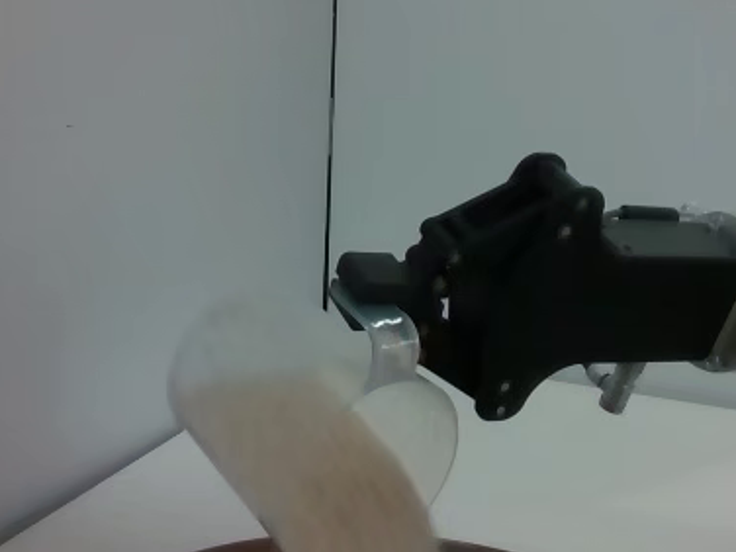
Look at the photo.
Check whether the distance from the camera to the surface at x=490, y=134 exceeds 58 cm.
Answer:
Yep.
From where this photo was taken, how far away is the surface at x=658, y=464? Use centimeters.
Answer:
That's 76 cm.
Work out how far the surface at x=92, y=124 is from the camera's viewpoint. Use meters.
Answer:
Maybe 0.65 m.
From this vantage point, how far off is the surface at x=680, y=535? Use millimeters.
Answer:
It's about 661 mm away.
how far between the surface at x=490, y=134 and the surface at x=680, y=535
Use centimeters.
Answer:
The distance is about 35 cm.
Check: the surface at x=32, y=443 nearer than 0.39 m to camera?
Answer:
Nope.
